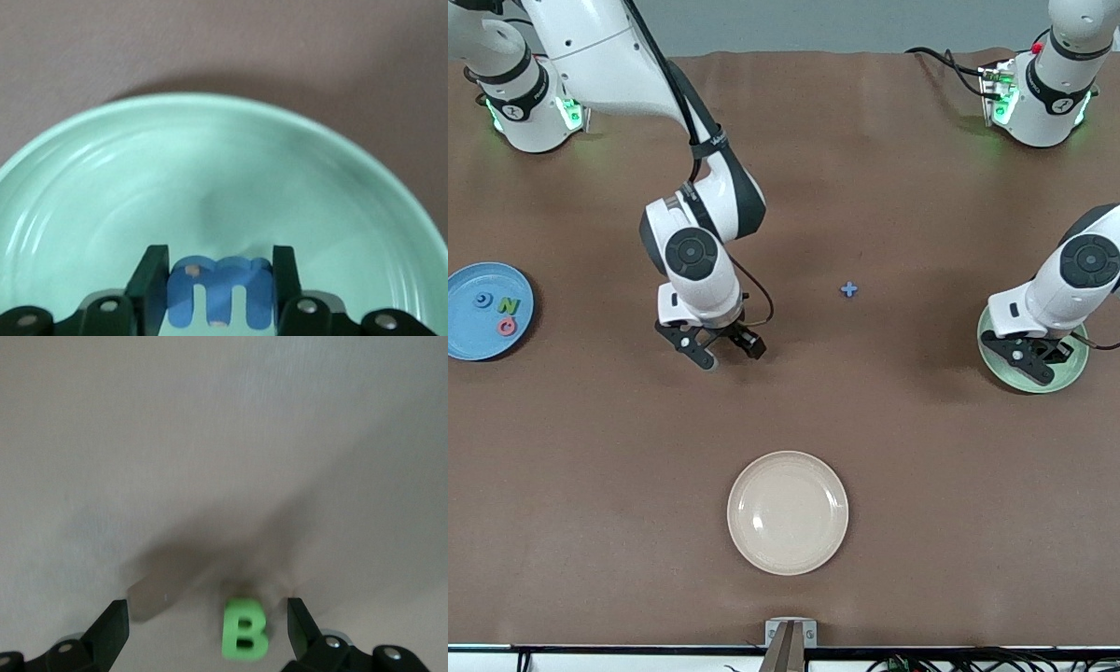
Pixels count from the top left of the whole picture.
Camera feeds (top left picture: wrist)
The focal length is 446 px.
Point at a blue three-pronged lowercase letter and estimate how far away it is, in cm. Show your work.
Pixel: (220, 289)
Edges: (220, 324), (222, 259)
Size in pixels = √((222 − 220)² + (324 − 259)²) = 65 px
True size ≈ 2.3 cm
Depth = focal length × true size ÷ size in pixels = 446 × 2.3 ÷ 65 = 15.8 cm
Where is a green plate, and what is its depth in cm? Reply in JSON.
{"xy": [105, 170], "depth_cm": 17.8}
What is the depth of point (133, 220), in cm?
18.4
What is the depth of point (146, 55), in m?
0.174
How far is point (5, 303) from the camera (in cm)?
19.1
